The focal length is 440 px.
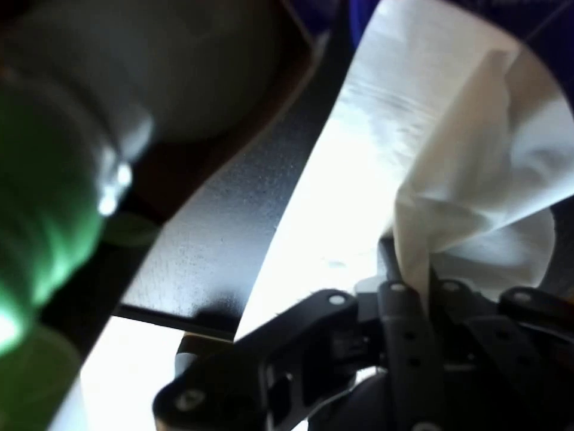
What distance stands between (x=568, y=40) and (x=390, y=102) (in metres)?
0.081

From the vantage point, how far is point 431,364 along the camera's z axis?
87 millimetres

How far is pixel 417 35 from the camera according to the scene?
0.473 ft

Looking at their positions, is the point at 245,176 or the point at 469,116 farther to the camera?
the point at 245,176

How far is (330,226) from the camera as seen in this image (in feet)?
0.587

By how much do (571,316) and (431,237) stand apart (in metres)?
0.051

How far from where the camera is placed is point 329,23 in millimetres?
179

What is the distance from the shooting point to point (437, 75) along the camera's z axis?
0.147 metres

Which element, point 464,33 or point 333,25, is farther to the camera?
point 333,25

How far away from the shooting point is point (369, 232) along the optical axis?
0.575ft

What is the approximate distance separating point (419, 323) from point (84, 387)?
37.4 cm

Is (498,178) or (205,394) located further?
(498,178)

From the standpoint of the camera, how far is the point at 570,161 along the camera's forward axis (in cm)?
14.9

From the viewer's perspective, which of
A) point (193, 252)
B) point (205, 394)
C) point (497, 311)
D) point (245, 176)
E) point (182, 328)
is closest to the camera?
point (205, 394)

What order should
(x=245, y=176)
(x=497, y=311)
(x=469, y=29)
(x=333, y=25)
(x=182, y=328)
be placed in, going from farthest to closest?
(x=182, y=328), (x=245, y=176), (x=333, y=25), (x=469, y=29), (x=497, y=311)

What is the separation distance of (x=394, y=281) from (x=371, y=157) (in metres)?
0.054

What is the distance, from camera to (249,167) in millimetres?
228

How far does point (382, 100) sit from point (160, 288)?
0.207m

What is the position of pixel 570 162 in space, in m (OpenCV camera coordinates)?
(0.101, -0.019, 0.150)

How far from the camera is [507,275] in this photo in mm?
170

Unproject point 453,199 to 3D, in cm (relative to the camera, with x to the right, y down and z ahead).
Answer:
(5.7, -0.6, 14.7)

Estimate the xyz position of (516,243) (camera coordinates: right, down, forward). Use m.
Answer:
(0.091, 0.011, 0.166)

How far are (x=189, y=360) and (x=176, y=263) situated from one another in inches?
2.98
